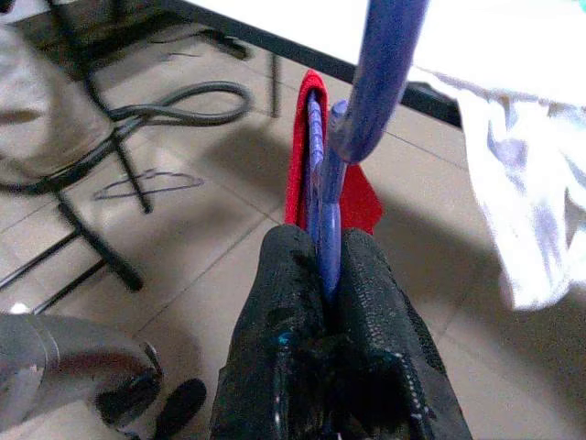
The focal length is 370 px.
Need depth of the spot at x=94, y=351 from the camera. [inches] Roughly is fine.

Around 16 inches.

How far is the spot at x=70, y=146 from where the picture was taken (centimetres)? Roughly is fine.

It's about 68 centimetres away.

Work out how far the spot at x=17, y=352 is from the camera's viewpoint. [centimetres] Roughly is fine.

It's about 32 centimetres away.

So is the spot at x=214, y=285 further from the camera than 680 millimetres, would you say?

Yes.

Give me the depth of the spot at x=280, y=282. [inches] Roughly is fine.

It's roughly 3 inches from the lens.

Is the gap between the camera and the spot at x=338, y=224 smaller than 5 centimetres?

No.

